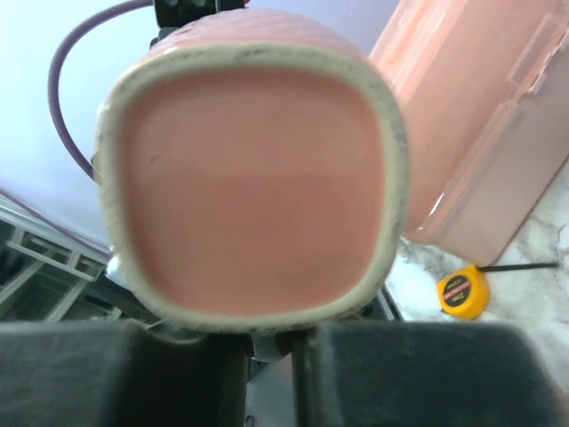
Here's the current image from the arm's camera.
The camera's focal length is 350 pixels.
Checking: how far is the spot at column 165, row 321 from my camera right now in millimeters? 67 millimetres
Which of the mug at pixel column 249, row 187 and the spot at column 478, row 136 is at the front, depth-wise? the mug at pixel column 249, row 187
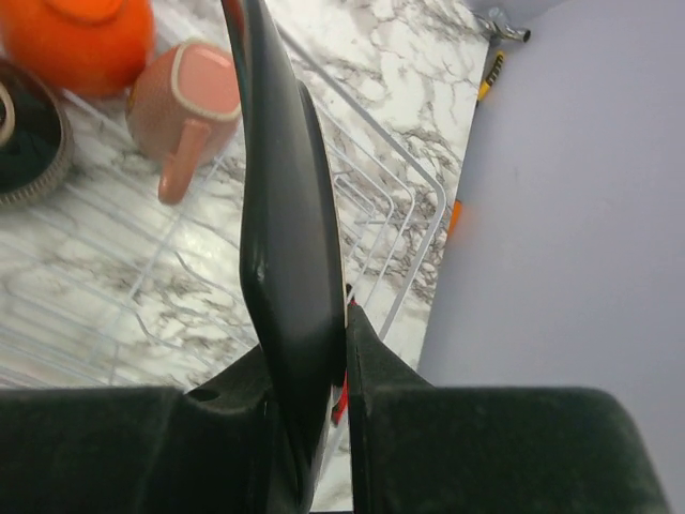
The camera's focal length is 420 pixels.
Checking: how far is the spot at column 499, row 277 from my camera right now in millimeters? 533 millimetres
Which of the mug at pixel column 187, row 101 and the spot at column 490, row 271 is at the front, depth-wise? the mug at pixel column 187, row 101
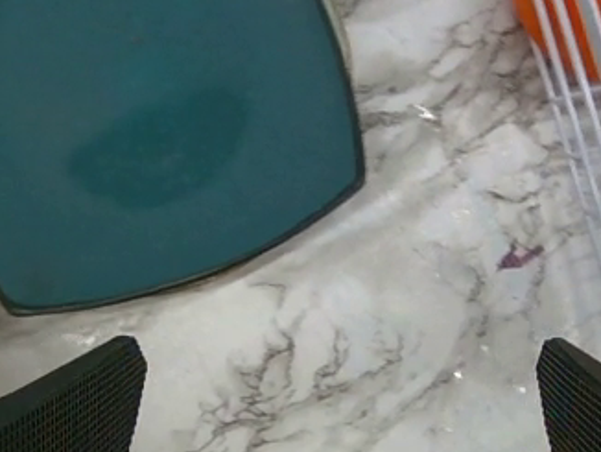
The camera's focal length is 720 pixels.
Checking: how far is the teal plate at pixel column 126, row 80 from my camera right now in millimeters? 337 millimetres
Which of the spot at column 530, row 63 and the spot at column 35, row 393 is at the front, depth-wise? the spot at column 35, row 393
